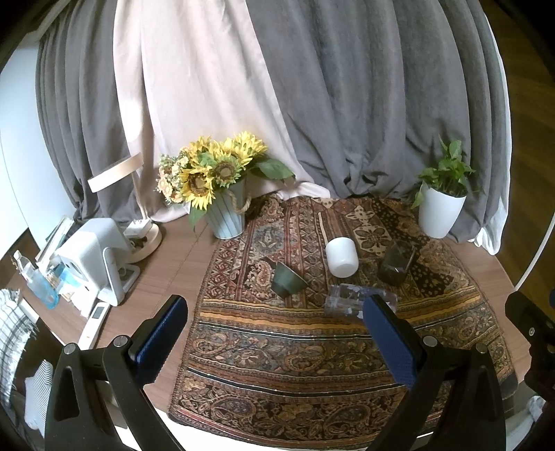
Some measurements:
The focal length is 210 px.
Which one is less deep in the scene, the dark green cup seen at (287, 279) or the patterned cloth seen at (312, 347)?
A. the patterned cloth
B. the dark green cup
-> A
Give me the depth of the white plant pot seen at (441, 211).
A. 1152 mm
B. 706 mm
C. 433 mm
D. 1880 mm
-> C
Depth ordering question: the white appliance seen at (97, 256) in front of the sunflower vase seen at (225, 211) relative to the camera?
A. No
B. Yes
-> B
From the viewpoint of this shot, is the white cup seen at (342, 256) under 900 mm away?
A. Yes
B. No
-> A
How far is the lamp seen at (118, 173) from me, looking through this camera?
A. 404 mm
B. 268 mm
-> A
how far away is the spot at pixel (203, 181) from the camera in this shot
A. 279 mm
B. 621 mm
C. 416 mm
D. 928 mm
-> C
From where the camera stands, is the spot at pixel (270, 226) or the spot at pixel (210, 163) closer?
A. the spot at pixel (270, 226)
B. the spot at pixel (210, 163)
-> B
